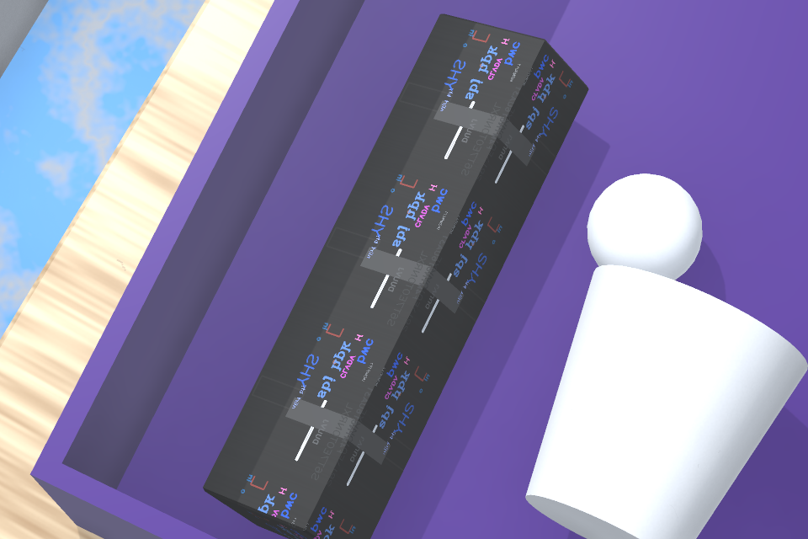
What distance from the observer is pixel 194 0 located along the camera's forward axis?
178.0cm

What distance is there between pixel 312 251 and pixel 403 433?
3.29 inches

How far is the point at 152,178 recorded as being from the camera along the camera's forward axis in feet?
3.26

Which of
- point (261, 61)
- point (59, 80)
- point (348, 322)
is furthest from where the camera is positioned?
point (59, 80)

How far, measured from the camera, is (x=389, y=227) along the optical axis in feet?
3.09

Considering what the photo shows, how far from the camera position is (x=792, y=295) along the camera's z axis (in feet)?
3.22

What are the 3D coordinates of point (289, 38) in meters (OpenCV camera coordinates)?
(-0.037, -0.074, 0.895)

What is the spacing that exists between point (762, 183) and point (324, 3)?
0.576 ft

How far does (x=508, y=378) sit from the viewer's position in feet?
3.20

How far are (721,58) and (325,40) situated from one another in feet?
0.48

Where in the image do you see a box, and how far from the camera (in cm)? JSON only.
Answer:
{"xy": [399, 284], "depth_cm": 93.1}

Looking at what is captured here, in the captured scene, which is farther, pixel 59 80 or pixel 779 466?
pixel 59 80

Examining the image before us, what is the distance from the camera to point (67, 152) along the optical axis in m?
1.76

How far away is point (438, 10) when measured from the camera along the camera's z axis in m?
1.00

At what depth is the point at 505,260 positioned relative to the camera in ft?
3.15

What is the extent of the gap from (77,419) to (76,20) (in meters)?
0.95

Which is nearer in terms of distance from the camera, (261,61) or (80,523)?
(261,61)

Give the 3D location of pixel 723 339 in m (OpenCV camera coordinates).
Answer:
(0.103, 0.023, 0.900)
